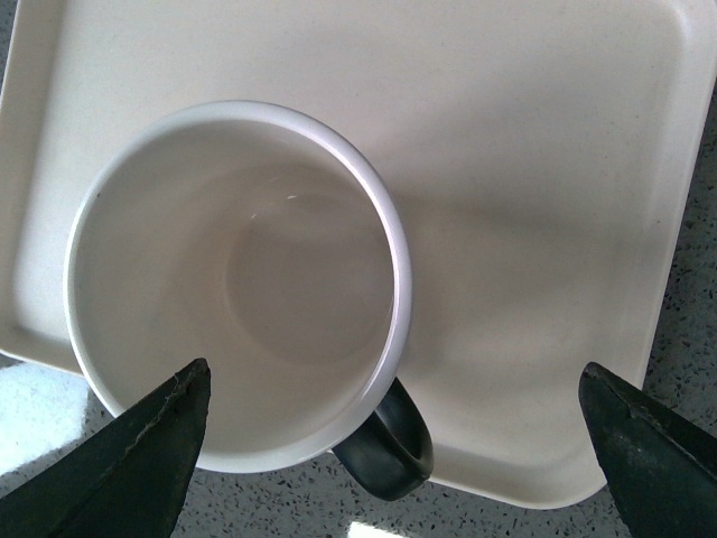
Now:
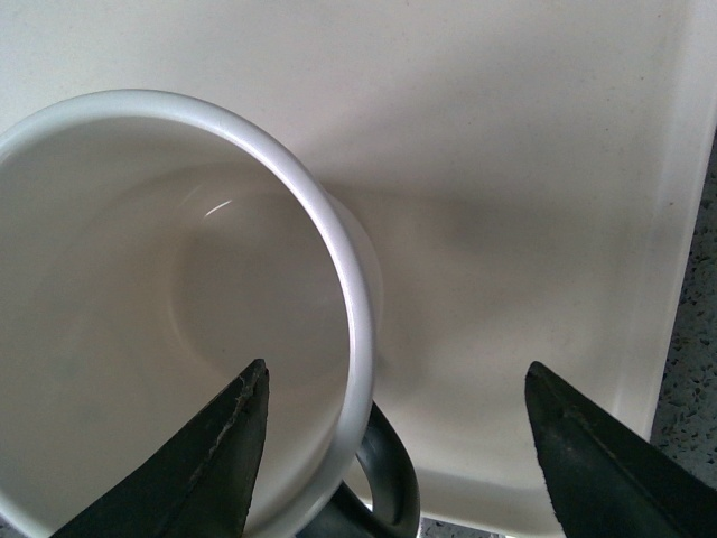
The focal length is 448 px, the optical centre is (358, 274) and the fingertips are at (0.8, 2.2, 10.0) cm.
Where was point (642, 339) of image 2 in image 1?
[630, 337]
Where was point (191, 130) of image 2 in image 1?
[283, 132]
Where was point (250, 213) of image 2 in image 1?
[299, 209]
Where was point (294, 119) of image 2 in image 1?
[342, 133]
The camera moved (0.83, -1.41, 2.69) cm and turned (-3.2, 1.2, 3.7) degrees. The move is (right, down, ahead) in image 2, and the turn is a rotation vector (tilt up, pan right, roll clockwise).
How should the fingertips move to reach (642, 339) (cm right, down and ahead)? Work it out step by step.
Same point in image 1: (630, 337)
Lens distortion: small
With the camera's turn undone = (630, 337) rotated by (3.2, -1.2, -3.7) degrees = (619, 294)
Shift in y = 294 − 339 = -45 px
Pixels from centre = 294 − 274 = 20 px
Depth = (focal length × move down − pixels from centre × move ahead) / shift = (448 × (-1.41) − 20 × 2.69) / (-45) = (-631.68 − 53.8) / (-45) = -685.48 / (-45) = 15.2 cm
Right of the camera = (x − centre x) × depth / focal length = (642 − 358) × 15.2 / 448 = 9.6 cm
Down from the camera = (y − centre y) × depth / focal length = (339 − 274) × 15.2 / 448 = 2.2 cm
Offset = (right, down, depth) − fingertips = (9.6, 2.2, 15.2) − (0.8, 2.2, 10.0) = (8.8, 0.0, 5.2) cm
Is that point where the fingertips would close? no
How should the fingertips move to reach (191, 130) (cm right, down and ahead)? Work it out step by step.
Same point in image 1: (283, 132)
Lens distortion: small
With the camera's turn undone = (283, 132) rotated by (3.2, -1.2, -3.7) degrees = (262, 109)
Shift in x = 262 − 191 = 71 px
Pixels from centre = 262 − 358 = -96 px
Depth = (focal length × move right − pixels from centre × move ahead) / shift = (448 × 0.83 − (-96) × 2.69) / 71 = (371.84 − (-258.24)) / 71 = 630.08 / 71 = 8.9 cm
Right of the camera = (x − centre x) × depth / focal length = (191 − 358) × 8.9 / 448 = -3.3 cm
Down from the camera = (y − centre y) × depth / focal length = (130 − 274) × 8.9 / 448 = -2.9 cm
Offset = (right, down, depth) − fingertips = (-3.3, -2.9, 8.9) − (0.8, 2.2, 10.0) = (-4.1, -5.1, -1.1) cm
Is that point where the fingertips would close? no
